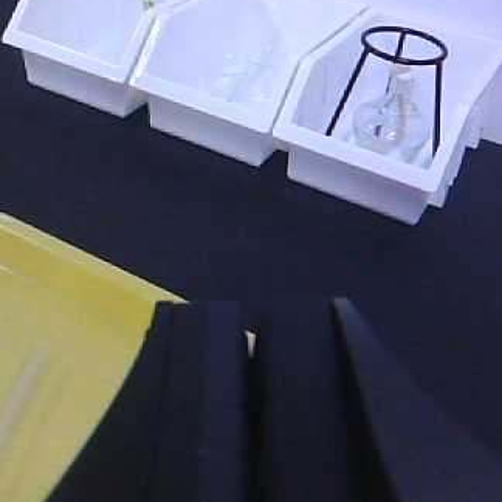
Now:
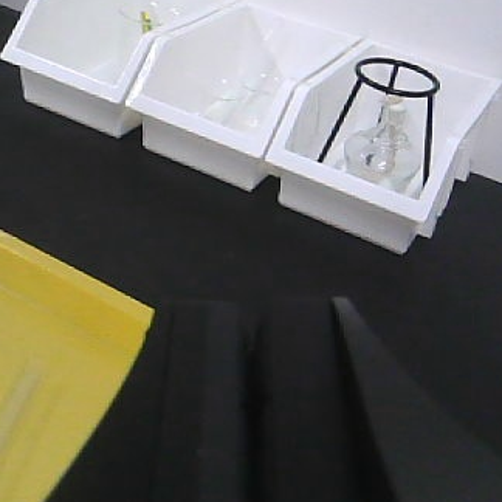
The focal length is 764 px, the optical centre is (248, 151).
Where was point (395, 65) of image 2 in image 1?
[402, 33]
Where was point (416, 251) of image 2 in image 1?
[427, 222]
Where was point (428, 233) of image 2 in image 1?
[439, 202]
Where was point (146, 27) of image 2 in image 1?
[147, 3]
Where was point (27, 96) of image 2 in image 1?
[30, 79]
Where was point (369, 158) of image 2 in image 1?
[378, 129]
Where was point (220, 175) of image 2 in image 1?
[228, 152]
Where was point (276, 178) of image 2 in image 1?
[284, 153]
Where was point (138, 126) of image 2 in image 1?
[144, 105]
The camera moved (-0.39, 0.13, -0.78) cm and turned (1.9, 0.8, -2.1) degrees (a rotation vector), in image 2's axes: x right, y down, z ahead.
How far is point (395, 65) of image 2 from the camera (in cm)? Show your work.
Match in image 1: (402, 33)
Lens distortion: small
Corrected for the turn = (402, 33) rotated by (-1.9, -0.8, 2.1) degrees = (394, 65)
Disparity in x = 394 - 395 = -1 px, too small to triangulate
Depth by eye: about 75.8 cm
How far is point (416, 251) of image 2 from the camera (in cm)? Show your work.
Match in image 1: (427, 222)
Lens distortion: small
Corrected for the turn = (427, 222) rotated by (-1.9, -0.8, 2.1) degrees = (413, 254)
Disparity in x = 413 - 416 = -3 px, too small to triangulate
Depth by eye: about 69.5 cm
